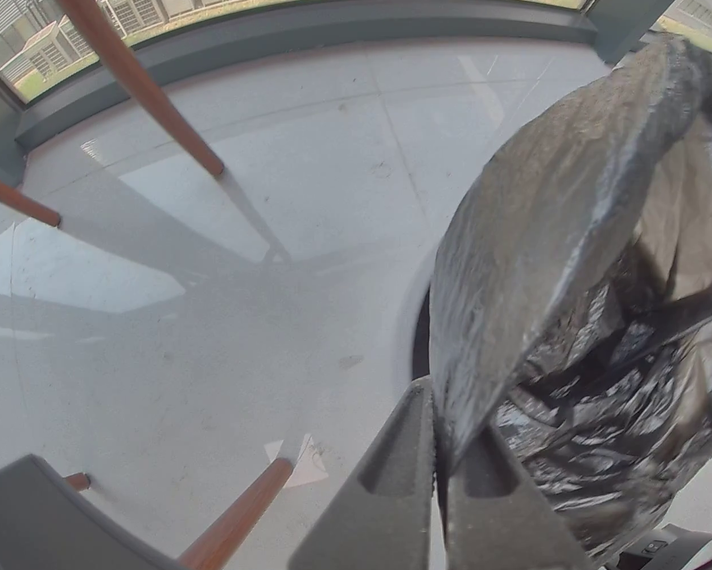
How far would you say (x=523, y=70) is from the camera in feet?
1.481

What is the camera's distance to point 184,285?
40.4cm

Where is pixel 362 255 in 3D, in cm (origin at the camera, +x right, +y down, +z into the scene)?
(0.9, -3.9, 40.5)

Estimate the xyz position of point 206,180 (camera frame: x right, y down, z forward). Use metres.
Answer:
(-0.232, -0.147, 0.424)

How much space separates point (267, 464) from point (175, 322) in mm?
220

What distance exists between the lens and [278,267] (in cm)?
40.5

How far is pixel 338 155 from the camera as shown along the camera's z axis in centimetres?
42.6

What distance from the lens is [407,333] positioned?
0.389 m

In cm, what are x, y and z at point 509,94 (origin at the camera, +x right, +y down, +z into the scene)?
(28.5, -36.5, 44.1)

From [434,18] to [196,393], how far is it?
2.448 feet

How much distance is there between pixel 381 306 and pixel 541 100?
20.39 inches

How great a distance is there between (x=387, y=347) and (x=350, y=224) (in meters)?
0.174

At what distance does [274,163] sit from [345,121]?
5.18 inches

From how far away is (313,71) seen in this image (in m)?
0.450

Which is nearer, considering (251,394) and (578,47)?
(251,394)

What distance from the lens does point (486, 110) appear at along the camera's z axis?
43.6 cm

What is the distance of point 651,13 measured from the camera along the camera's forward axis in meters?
0.265

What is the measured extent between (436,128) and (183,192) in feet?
1.362

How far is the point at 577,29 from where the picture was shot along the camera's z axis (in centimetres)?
42.5
